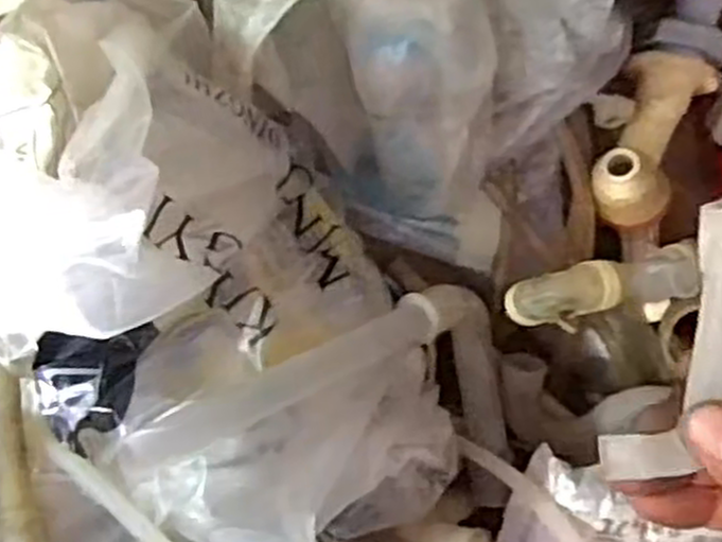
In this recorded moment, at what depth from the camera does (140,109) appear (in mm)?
215

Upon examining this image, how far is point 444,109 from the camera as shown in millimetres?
275

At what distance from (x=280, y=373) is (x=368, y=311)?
2.08 inches

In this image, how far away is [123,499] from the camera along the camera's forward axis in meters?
0.278

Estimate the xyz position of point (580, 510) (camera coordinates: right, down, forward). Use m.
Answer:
(0.075, 0.088, 0.331)

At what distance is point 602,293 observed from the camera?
31.5 centimetres

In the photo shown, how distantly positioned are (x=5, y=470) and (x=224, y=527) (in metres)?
0.083

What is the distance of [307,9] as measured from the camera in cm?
26.9

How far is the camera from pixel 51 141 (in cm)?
22.3

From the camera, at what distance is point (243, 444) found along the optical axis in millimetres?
278

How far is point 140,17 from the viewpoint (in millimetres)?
253

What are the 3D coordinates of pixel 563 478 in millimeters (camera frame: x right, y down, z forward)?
(70, 77, 331)

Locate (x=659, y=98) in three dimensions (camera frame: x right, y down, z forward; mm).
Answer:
(97, -59, 317)

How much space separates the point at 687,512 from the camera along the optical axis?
0.310m

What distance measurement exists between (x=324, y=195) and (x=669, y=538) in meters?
0.176

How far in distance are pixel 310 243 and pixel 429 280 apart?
0.068 metres
